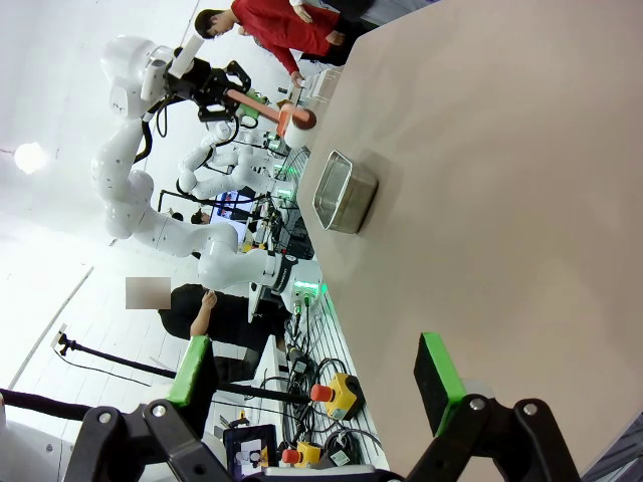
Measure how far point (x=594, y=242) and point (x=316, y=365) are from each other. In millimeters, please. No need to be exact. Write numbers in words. nine hundred twenty-nine millimetres
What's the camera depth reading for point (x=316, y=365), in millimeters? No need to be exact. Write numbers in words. one thousand forty-one millimetres
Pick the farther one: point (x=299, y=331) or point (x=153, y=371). point (x=299, y=331)
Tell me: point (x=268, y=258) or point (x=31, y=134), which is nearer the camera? point (x=268, y=258)
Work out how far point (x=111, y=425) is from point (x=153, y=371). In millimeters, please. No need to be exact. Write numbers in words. eight hundred twenty-one millimetres
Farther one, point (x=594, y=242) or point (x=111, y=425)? point (x=594, y=242)
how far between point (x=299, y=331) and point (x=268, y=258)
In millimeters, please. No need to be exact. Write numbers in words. three hundred sixteen millimetres
